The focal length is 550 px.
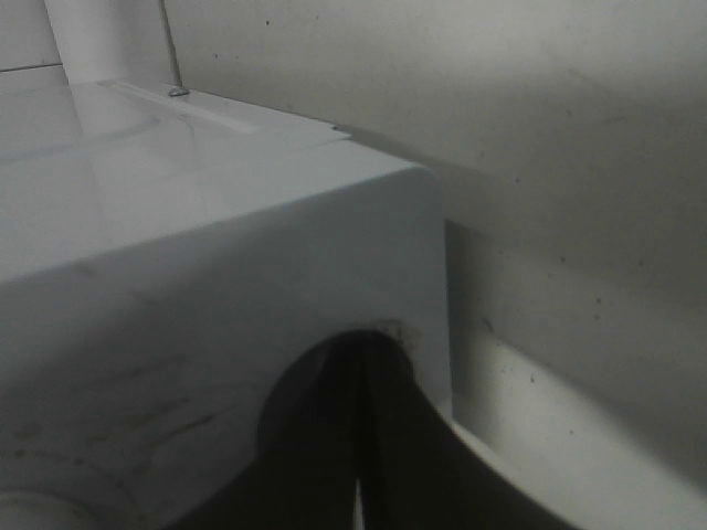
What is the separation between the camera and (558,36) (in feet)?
0.318

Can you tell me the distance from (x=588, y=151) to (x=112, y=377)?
0.086 m

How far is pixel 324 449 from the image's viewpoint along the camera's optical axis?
3.05 inches

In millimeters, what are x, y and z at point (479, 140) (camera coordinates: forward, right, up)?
(121, 28, 23)

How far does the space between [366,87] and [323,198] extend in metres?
0.070

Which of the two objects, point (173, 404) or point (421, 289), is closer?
point (173, 404)

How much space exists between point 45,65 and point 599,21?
0.809m

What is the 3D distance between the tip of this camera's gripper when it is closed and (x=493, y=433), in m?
0.050

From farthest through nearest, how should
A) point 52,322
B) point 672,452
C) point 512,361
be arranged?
point 512,361, point 672,452, point 52,322

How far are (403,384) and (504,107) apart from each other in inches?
2.31

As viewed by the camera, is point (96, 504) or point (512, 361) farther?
point (512, 361)

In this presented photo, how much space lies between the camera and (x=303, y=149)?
124 millimetres

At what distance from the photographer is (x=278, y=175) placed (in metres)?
0.106

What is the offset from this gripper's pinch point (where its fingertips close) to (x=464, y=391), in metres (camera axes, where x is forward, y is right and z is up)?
(0.033, 0.031, -0.010)

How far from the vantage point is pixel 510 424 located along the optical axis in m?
0.139

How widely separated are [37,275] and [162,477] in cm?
3.9

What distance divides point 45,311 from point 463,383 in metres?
0.110

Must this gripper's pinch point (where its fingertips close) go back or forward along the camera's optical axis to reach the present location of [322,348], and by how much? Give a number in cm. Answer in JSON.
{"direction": "back", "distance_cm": 2.0}

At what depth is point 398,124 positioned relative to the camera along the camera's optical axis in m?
0.144

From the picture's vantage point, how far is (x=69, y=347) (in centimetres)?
7.7

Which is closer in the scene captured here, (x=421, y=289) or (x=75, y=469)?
(x=75, y=469)

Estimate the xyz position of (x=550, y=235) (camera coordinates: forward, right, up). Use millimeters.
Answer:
(111, 40, 2)

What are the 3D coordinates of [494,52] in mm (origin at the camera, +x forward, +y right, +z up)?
(110, 28, 38)

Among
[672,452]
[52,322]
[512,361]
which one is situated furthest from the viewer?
[512,361]

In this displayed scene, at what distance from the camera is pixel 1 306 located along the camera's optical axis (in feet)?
0.235

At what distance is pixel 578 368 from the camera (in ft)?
0.376

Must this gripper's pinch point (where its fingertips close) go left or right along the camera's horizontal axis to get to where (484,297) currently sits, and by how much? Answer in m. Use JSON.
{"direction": "right", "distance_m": 0.032}
